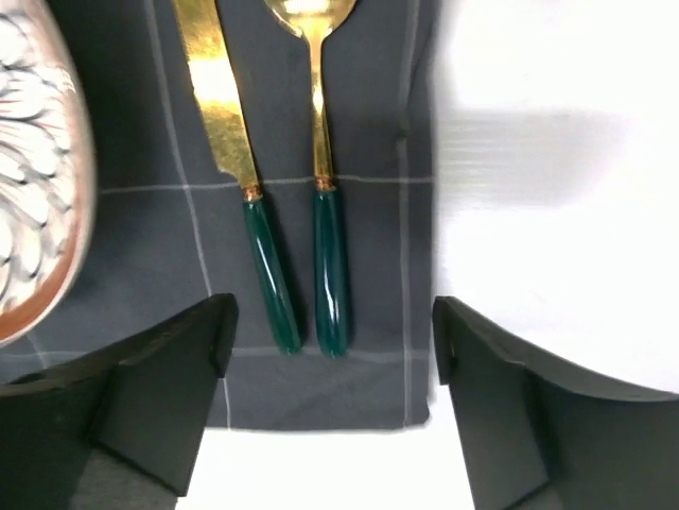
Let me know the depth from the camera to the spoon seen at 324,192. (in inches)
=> 6.7 in.
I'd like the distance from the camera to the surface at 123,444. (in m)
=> 0.083 m.
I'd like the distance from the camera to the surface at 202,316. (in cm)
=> 12.6 cm.
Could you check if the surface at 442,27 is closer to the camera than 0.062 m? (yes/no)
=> No.
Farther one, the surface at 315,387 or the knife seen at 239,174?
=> The surface at 315,387.
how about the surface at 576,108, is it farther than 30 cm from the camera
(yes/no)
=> No.
